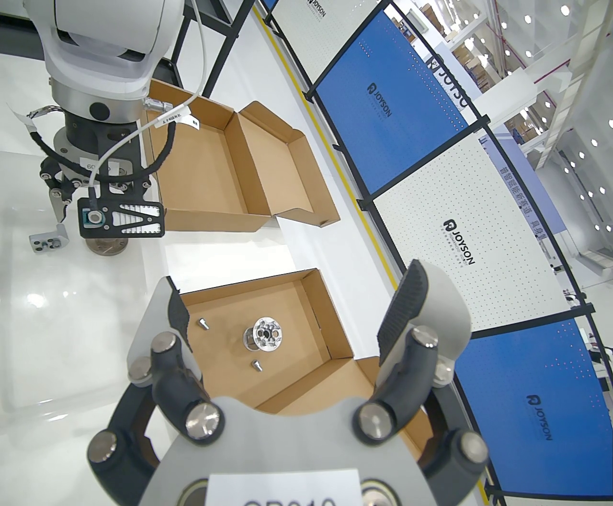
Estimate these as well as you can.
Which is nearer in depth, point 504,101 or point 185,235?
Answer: point 185,235
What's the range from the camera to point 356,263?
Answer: 73.2 inches
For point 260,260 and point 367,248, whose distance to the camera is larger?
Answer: point 367,248
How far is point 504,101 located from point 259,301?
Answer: 122.5 inches
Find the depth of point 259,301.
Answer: 18.1 inches
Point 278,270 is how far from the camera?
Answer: 20.6 inches
